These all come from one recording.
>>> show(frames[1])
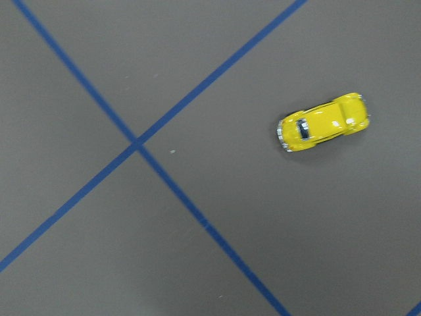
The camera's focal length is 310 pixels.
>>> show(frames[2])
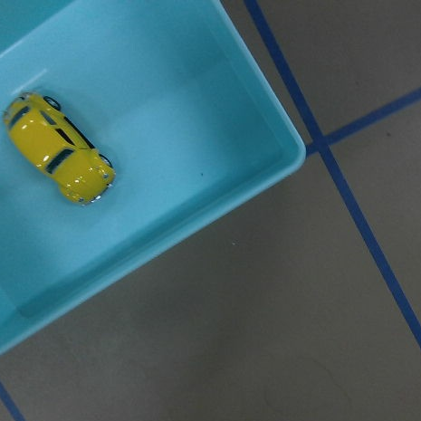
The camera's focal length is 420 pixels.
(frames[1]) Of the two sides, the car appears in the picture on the right.
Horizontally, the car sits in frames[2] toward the left.
